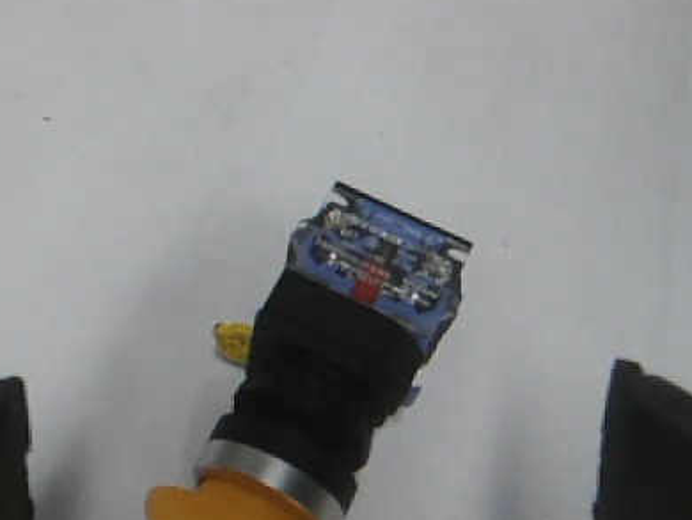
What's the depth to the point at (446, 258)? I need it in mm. 179 mm.
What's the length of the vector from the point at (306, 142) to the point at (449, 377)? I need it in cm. 7.0 cm.
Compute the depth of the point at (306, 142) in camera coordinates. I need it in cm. 22.1 cm.
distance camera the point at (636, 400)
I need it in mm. 102 mm.
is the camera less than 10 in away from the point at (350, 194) Yes.
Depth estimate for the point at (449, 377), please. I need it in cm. 19.8 cm.
